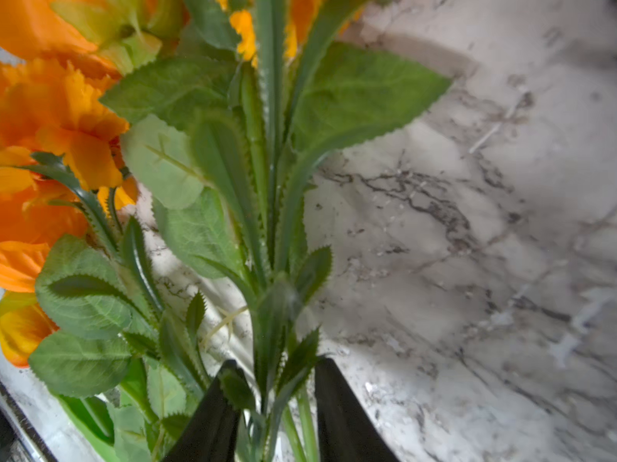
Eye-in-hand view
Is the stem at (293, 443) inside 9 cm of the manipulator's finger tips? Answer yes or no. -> yes
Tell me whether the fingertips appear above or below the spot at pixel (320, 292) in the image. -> below
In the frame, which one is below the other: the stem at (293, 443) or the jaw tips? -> the stem at (293, 443)
